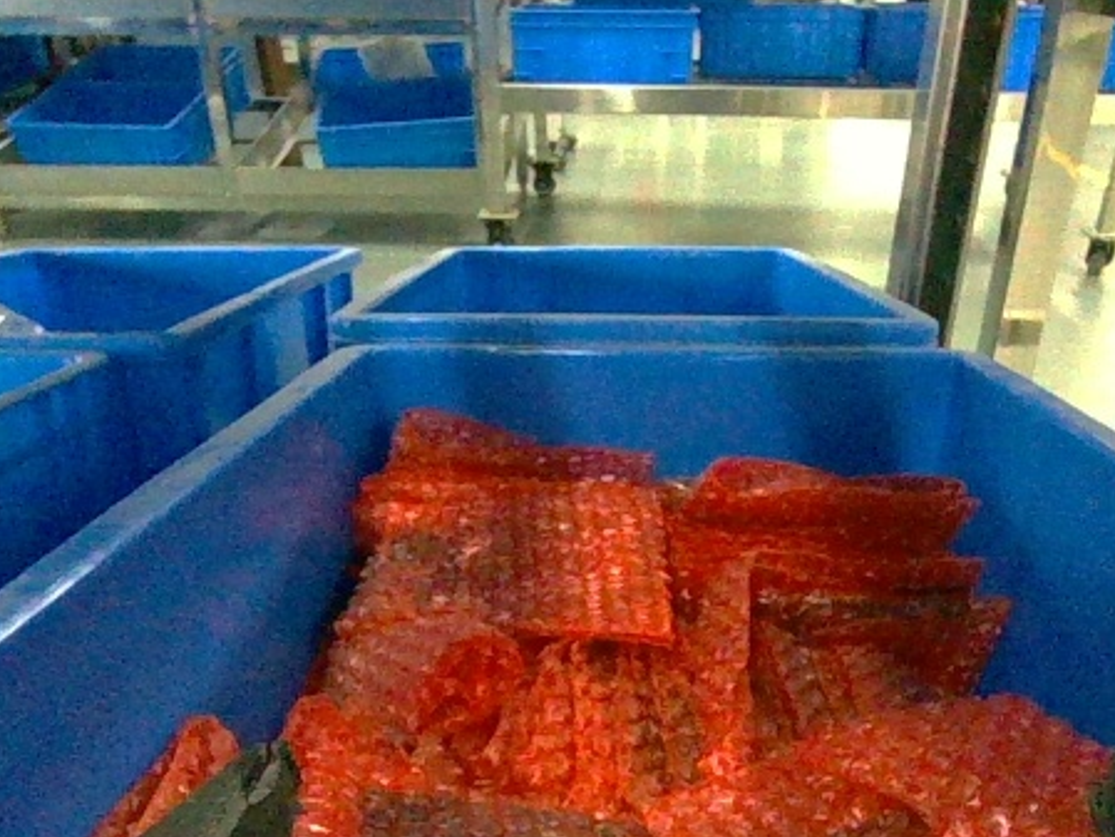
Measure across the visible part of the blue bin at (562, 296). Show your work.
True size ≈ 35.7 cm
Opposite edges: (376, 296), (887, 296)
Size in the image = 887 - 376 = 511 px
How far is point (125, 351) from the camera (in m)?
0.554
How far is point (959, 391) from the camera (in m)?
0.539
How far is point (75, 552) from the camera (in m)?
0.273
